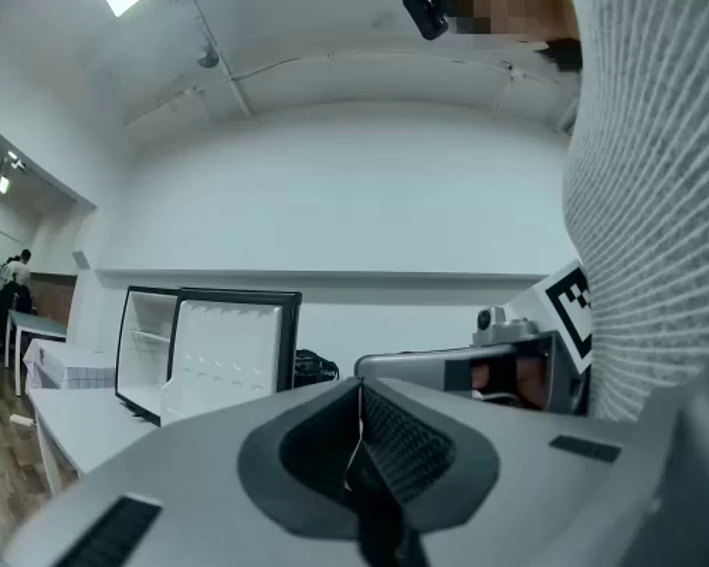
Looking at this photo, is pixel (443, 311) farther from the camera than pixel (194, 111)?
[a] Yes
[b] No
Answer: [b]
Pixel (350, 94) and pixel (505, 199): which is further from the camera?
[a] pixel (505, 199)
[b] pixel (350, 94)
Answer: [b]
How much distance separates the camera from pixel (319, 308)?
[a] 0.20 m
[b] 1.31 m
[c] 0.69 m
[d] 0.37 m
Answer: [b]
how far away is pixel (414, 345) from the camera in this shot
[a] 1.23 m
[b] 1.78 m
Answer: [a]
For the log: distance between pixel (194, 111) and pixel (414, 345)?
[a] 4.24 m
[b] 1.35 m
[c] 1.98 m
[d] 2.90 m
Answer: [d]
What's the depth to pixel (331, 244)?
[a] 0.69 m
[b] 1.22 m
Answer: [b]
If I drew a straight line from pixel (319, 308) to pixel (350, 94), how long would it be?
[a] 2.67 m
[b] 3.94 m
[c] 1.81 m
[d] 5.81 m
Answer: [c]
